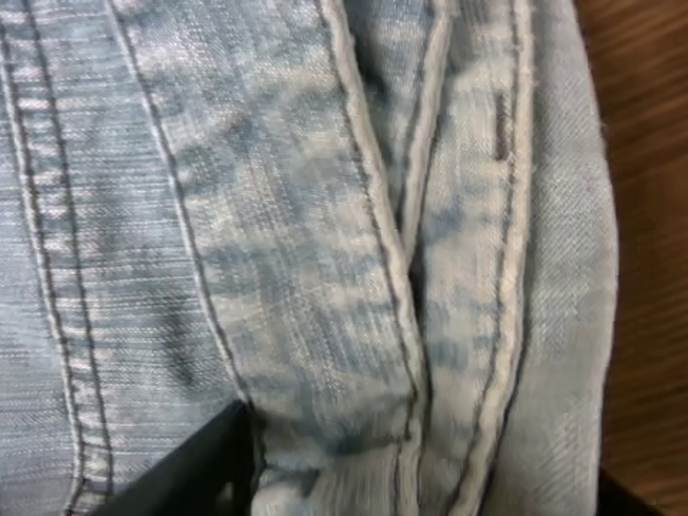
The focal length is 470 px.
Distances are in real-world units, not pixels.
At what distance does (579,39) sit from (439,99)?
0.029 meters

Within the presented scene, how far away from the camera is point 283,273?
95mm

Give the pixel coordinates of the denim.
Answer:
(297, 245)

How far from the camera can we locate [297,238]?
0.094 m

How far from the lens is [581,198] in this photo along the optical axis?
0.082 meters

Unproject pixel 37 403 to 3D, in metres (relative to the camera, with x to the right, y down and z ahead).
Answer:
(-0.073, 0.035, 0.116)

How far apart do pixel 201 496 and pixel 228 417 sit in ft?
0.054

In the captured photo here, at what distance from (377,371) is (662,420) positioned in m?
0.058

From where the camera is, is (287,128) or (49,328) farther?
(49,328)

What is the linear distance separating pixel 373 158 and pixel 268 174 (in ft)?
0.070

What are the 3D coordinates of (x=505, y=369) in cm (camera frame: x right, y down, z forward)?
(2.8, 2.0, 8.0)

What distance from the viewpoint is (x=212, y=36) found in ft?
0.317

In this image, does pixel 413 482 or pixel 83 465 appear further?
pixel 83 465

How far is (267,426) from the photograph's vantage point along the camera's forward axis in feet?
0.321

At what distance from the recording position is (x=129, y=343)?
0.107 meters

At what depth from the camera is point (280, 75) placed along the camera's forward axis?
92 mm

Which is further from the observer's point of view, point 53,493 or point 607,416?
point 53,493

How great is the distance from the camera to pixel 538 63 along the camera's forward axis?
0.084m
